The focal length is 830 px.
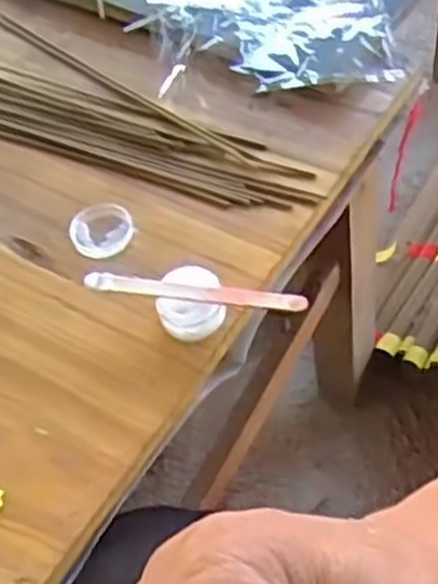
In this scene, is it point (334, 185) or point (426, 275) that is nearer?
point (334, 185)

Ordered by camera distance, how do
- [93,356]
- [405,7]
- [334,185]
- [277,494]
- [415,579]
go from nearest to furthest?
[415,579] < [93,356] < [334,185] < [405,7] < [277,494]

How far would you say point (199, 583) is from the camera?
15.4 cm

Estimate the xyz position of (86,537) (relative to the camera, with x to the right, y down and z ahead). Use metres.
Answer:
(-0.063, 0.117, 0.413)

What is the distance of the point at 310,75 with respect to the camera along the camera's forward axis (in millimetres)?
553

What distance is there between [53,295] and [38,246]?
4.0 cm

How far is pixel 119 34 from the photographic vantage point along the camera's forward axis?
2.078ft

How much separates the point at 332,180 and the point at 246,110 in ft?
0.295

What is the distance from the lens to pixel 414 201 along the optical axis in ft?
3.473

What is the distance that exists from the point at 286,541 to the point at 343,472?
72.6 cm

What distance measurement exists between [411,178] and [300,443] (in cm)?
42.3

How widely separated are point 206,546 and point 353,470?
73.5 centimetres

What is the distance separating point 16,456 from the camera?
440mm

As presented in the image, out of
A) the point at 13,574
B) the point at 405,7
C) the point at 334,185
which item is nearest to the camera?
the point at 13,574

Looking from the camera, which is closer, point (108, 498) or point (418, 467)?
point (108, 498)

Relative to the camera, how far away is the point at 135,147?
0.562 metres

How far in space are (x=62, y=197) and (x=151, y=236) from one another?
0.070m

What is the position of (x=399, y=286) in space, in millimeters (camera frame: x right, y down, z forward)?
(206, -6, 936)

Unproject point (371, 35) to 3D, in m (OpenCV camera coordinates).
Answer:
(0.109, -0.183, 0.577)

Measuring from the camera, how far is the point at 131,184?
1.787 feet

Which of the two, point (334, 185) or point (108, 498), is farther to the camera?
point (334, 185)

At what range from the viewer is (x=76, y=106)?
598 millimetres

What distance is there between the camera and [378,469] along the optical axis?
0.867 metres
